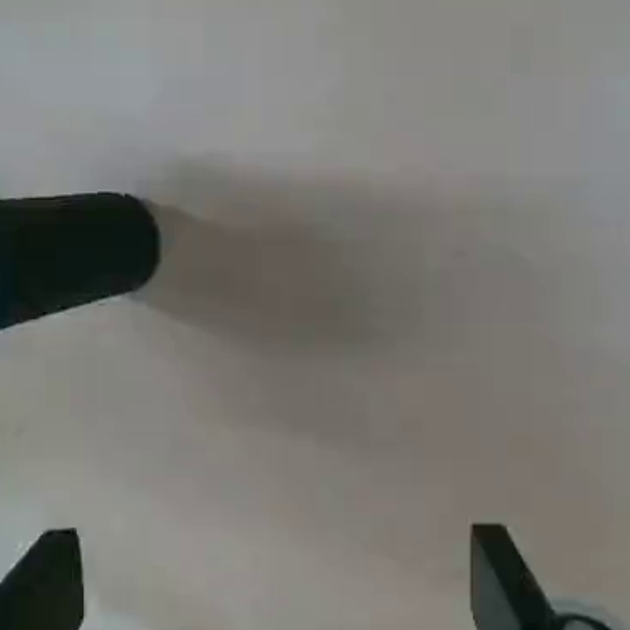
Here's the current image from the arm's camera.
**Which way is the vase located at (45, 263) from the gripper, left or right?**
That's left.

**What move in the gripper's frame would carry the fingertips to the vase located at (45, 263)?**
Go 18.2 cm left, 4.3 cm up and 30.8 cm forward.

